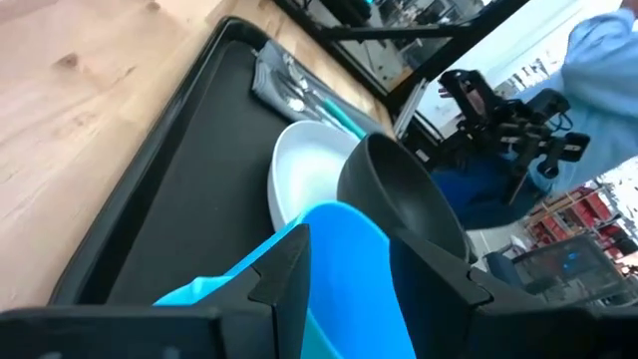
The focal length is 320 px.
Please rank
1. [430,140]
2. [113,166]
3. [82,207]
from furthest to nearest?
[430,140] → [113,166] → [82,207]

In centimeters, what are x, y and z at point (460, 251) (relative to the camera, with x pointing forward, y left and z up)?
(32.7, -14.1, -7.0)

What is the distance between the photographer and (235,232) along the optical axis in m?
0.211

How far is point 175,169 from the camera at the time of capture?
0.669ft

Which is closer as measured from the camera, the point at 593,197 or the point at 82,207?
the point at 82,207

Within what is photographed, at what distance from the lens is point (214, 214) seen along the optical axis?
20.7 centimetres

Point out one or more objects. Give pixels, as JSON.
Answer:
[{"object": "cup", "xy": [348, 264]}]

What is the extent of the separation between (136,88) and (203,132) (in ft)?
0.169

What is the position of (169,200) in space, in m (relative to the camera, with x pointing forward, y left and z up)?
(0.190, 0.090, -0.011)

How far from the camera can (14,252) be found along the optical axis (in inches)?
5.18

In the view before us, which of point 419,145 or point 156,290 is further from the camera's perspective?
point 419,145

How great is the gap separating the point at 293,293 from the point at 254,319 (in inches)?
1.07

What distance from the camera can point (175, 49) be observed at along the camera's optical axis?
0.266 m

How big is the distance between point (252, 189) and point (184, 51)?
0.449ft

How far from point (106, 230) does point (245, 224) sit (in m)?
0.090

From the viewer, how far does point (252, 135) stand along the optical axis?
0.911 ft

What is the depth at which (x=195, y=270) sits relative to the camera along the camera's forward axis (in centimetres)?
17.8

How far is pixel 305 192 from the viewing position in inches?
11.33
